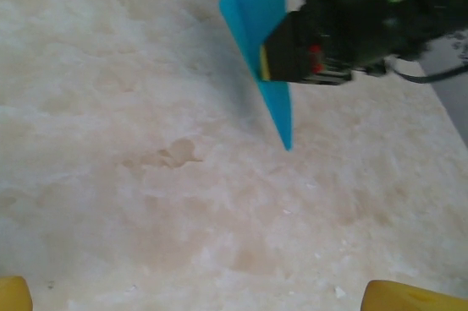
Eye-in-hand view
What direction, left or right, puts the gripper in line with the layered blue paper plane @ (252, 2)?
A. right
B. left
A
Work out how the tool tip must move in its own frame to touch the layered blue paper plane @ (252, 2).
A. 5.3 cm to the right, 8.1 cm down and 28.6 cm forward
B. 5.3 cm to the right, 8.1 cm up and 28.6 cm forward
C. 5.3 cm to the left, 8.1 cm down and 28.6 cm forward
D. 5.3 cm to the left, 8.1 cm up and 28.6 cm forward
B
